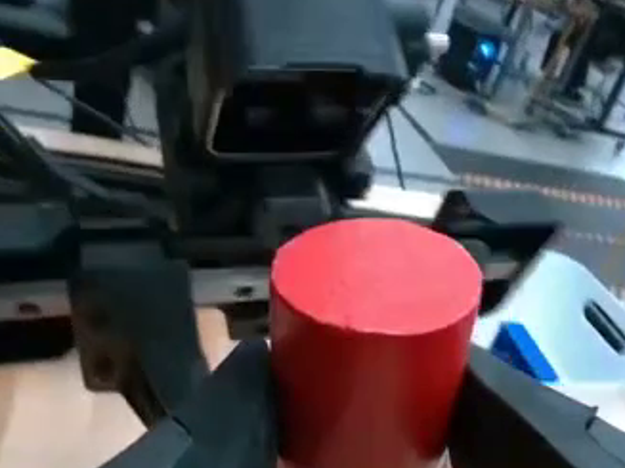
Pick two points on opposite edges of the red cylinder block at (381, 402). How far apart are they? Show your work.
Real span ≈ 2.5 cm
Edges: (278, 400), (453, 405)
Apparent span = √((453 − 278)² + (405 − 400)²) = 175 px
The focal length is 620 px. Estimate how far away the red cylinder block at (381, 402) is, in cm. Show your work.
Depth = focal length × real span / apparent span = 620 × 2.5 / 175 = 8.9 cm
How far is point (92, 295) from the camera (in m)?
0.150
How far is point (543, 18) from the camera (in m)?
4.549
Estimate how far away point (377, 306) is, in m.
0.081
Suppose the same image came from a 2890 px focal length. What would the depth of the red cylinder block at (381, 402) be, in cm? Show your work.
Depth = focal length × real span / apparent span = 2890 × 2.5 / 175 = 41.3 cm
